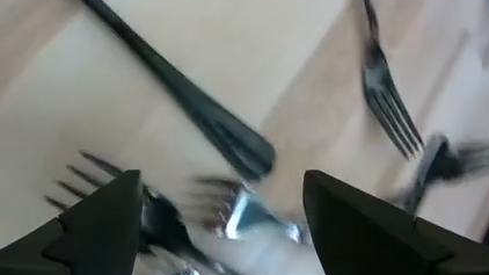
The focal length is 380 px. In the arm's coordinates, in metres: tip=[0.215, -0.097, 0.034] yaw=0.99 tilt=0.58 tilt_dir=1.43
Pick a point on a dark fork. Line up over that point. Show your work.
Dark fork: at (176, 85)
Going straight down, the gripper lands at: (163, 162)
Gap right in the image ≈ 0.006 m
Gap up in the image ≈ 0.029 m
Image right, in the arm's axes = (cos(yaw), sin(yaw)) = (cos(0.99), sin(0.99)) = (0.549, 0.836)
Image up, in the arm's axes = (-sin(yaw), cos(yaw)) = (-0.836, 0.549)
Move = gap right · image right + gap up · image up = 0.006 · (0.549, 0.836) + 0.029 · (-0.836, 0.549) = (-0.021, 0.021) m
Target = tip + move = (0.215, -0.097) + (-0.021, 0.021) = (0.194, -0.076) m
Distance to move = √((-0.021)² + 0.021²) = 0.030 m
Lined up already (within 0.02 m)? 0.030 ≥ 0.02, so no
